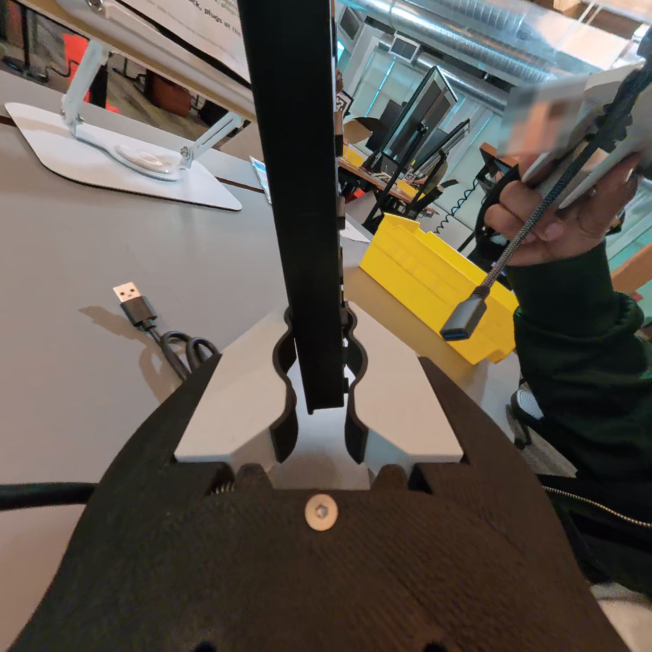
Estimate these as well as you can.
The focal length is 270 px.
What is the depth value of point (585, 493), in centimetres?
Somewhere near 26.1 cm.

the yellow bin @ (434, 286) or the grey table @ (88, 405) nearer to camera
The closer one is the grey table.

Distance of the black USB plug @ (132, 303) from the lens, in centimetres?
About 18.4 cm from the camera.

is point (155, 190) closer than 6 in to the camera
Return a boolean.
False

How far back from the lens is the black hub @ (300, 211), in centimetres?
The camera is 8.7 cm from the black hub @ (300, 211).

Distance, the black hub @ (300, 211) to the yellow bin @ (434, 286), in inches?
That's roughly 15.8 in.

